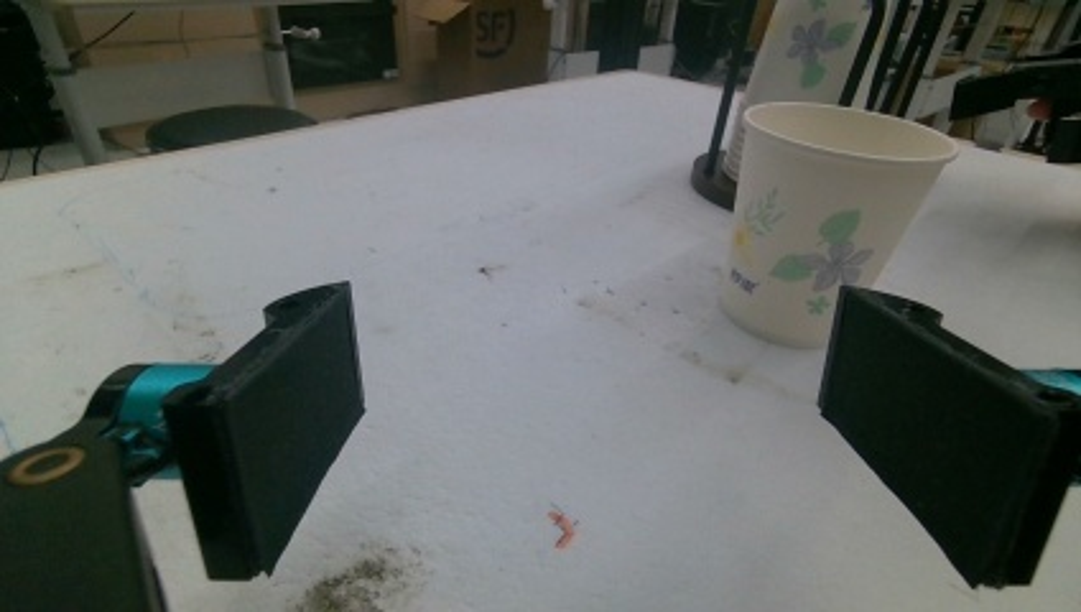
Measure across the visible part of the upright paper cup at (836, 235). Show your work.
Real size ≈ 9.9 cm
Endpoints: (823, 345), (853, 107)
Apparent size = √((853 − 823)² + (345 − 107)²) = 240 px
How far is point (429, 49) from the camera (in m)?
2.743
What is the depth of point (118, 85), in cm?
145.7
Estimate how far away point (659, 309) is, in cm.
24.0
